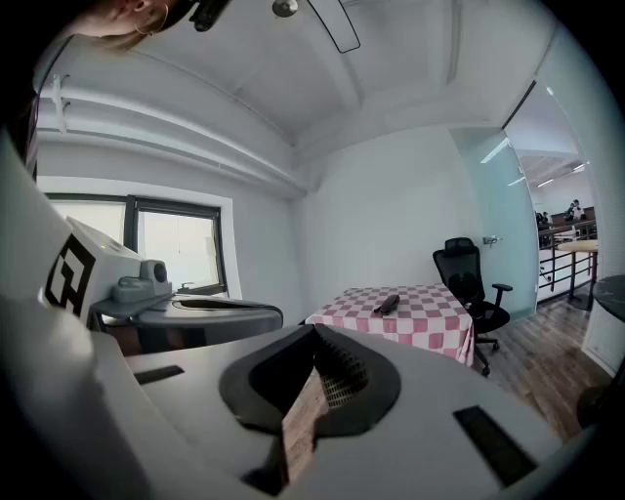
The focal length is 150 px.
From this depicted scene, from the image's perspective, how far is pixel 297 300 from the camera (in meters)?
2.12

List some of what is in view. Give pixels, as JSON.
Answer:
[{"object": "black office chair", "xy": [467, 275]}]

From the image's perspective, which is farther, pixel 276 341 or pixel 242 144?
pixel 242 144

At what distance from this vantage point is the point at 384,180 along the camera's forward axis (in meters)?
1.57

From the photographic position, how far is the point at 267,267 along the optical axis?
1.70 metres

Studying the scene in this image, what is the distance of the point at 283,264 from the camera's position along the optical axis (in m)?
1.96

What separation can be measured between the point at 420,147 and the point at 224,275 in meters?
2.70

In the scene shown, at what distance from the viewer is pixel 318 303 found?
82.07 inches

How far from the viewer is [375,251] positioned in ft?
5.50

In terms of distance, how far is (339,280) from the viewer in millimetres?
1916

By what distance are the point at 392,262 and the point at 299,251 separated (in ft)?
4.23

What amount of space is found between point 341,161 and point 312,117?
1089 millimetres

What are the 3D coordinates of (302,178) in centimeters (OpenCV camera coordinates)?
(-15.7, -96.5, 183.9)

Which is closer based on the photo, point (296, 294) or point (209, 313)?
point (209, 313)

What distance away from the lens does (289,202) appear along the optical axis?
2.23 m

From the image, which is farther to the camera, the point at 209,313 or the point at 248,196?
the point at 248,196

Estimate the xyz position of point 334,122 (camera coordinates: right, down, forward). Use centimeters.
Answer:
(32.0, -201.6, 187.6)

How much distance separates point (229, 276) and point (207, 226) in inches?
24.52
